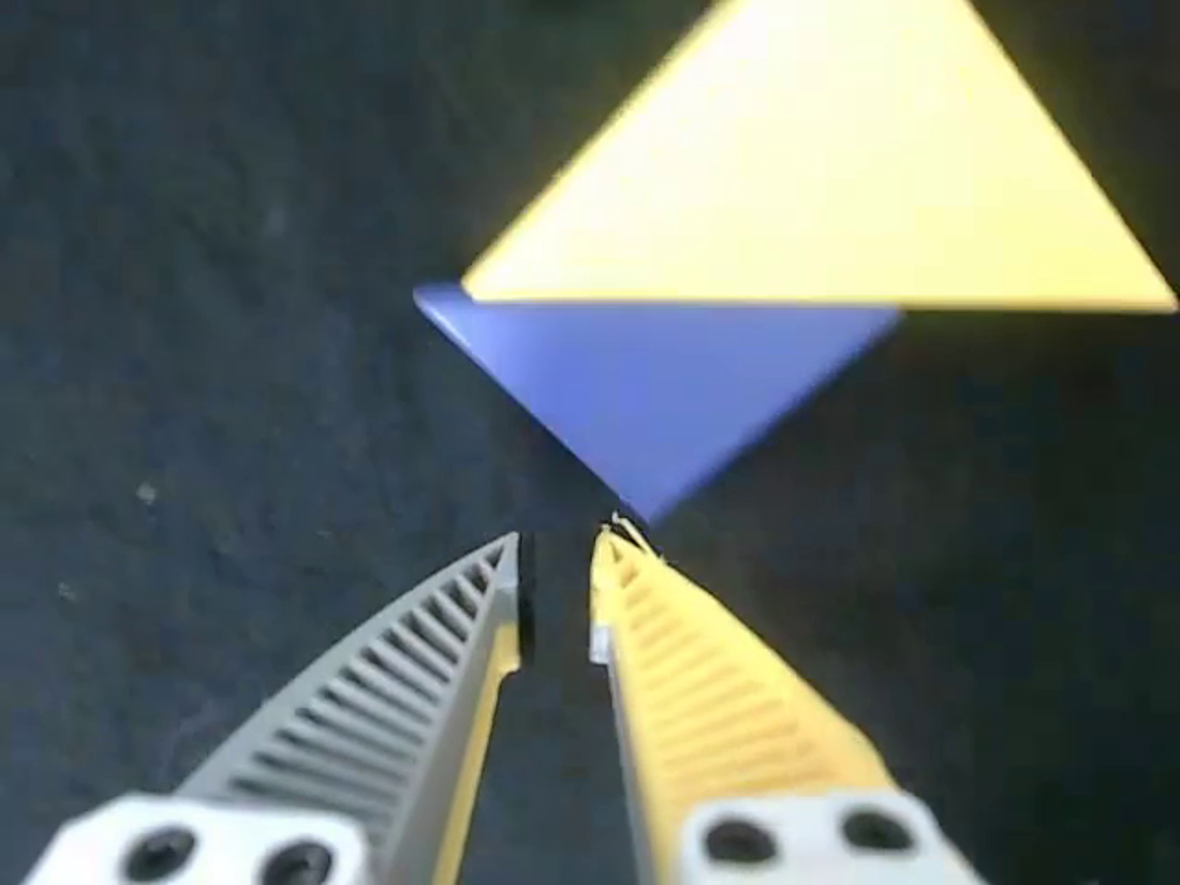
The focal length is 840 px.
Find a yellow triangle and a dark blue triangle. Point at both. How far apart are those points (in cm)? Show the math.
Yellow triangle: pixel (830, 166), depth ≈ 11.6 cm
Dark blue triangle: pixel (655, 386), depth ≈ 12.9 cm
Difference across the image ≈ 3.7 cm
Depth difference = 12.9 − 11.6 = 1.3 cm
Total distance = √(difference across the image² + depth difference²) = √(3.7² + 1.3²) = 3.9 cm
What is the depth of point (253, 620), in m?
0.152
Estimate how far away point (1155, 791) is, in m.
0.164
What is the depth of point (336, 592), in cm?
14.9
